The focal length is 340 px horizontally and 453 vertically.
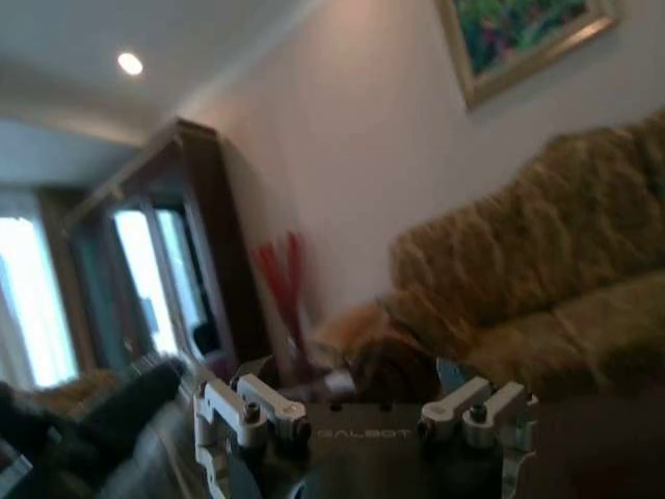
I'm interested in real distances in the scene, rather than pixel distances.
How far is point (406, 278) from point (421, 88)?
93.6 centimetres

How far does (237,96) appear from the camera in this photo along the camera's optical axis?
2.72 metres

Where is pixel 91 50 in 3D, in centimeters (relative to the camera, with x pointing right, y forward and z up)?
(-165.3, 225.8, 102.6)

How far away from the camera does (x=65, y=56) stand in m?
2.23

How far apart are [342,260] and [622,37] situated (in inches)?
72.41

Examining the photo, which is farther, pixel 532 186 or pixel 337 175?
pixel 337 175

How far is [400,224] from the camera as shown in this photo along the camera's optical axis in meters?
2.26

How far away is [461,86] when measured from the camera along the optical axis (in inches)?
80.72

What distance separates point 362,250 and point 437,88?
924mm

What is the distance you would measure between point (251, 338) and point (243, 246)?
1.832 ft

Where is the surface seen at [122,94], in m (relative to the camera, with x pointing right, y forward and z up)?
(-1.713, 2.672, 0.952)

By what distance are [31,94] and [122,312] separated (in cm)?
133.1

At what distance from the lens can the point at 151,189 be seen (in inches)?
99.97

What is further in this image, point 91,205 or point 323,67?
point 91,205

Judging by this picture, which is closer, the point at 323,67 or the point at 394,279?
the point at 394,279

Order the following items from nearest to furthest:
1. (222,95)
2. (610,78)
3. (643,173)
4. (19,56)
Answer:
(643,173)
(610,78)
(19,56)
(222,95)

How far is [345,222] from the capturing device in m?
2.42

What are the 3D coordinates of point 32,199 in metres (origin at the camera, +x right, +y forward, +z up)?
(-2.697, 2.962, 0.356)

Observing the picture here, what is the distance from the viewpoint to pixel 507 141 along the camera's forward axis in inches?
78.41

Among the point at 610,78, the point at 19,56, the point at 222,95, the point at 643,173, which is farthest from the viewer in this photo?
the point at 222,95

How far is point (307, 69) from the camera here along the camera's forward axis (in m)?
2.46

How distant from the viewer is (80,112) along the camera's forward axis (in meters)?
2.61

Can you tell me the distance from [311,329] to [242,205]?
950 millimetres
